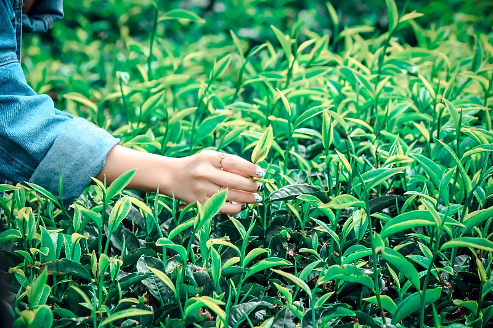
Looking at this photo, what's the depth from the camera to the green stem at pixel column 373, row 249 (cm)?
98.9 cm
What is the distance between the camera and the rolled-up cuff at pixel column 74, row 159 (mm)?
1157 mm
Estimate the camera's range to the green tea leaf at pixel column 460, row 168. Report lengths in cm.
108.2 cm
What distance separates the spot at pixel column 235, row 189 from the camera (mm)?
1148 mm
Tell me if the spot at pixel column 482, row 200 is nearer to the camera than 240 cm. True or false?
True
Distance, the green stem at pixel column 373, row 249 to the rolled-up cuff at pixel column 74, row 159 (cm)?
49.9 cm
